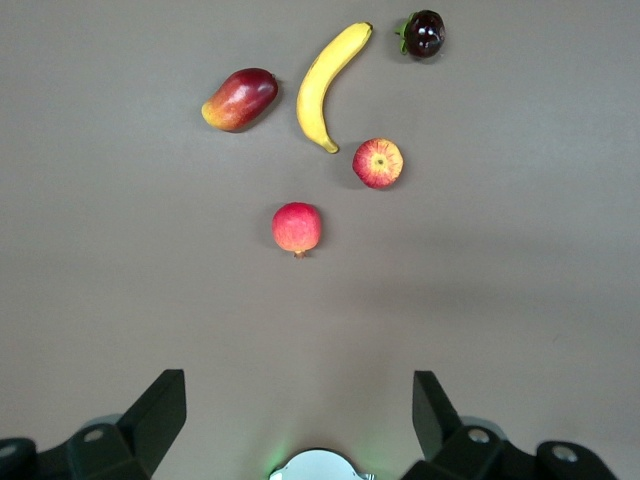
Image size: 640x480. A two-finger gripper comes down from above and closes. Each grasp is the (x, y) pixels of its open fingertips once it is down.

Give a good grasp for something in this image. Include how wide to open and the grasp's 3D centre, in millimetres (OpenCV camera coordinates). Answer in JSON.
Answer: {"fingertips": [[223, 78], [260, 123]], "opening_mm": 87, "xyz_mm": [-124, -218, 589]}

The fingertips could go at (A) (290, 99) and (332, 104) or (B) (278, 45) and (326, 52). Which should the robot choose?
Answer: A

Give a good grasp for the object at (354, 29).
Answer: [[299, 77], [337, 88]]

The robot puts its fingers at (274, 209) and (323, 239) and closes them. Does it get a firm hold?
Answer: Yes

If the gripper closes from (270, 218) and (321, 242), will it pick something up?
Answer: Yes

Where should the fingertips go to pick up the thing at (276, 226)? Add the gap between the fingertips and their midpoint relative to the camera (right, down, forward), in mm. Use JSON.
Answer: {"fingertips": [[275, 208], [320, 244]], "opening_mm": 90, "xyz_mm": [-40, -28, 608]}

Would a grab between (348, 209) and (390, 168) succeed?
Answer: No

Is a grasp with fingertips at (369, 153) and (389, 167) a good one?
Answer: No

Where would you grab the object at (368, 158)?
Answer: [[371, 134], [382, 193]]

